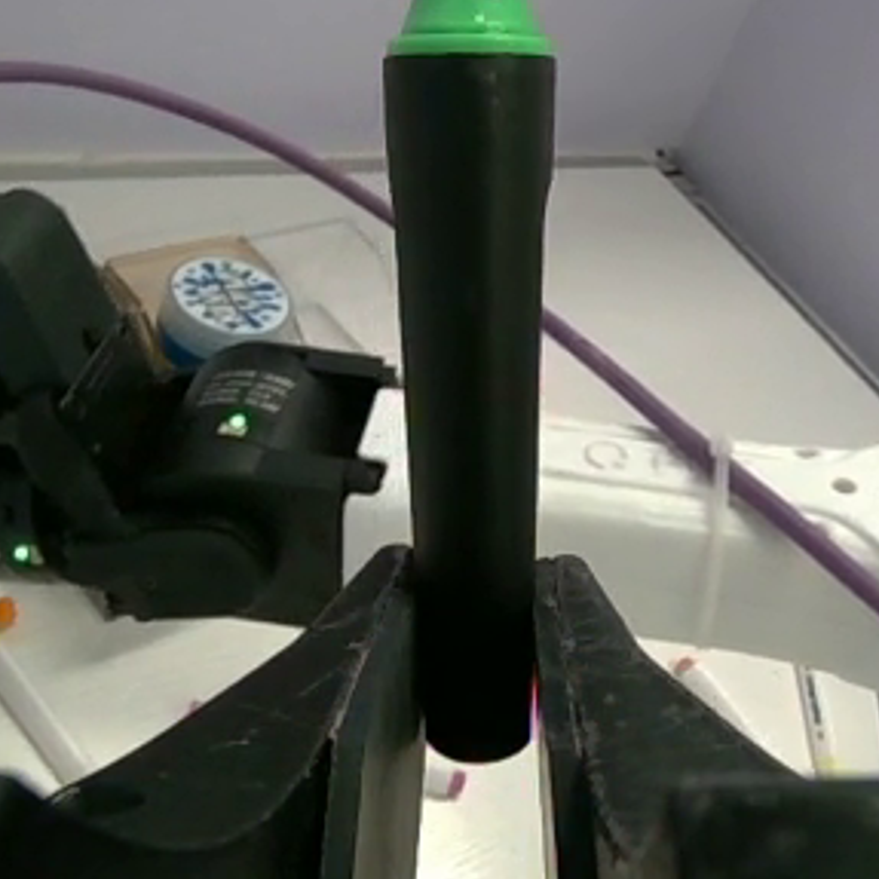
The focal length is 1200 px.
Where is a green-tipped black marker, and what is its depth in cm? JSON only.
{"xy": [470, 65], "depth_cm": 10.5}
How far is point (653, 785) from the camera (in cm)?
7.7
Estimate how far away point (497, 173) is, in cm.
10.9
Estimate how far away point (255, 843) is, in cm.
6.1
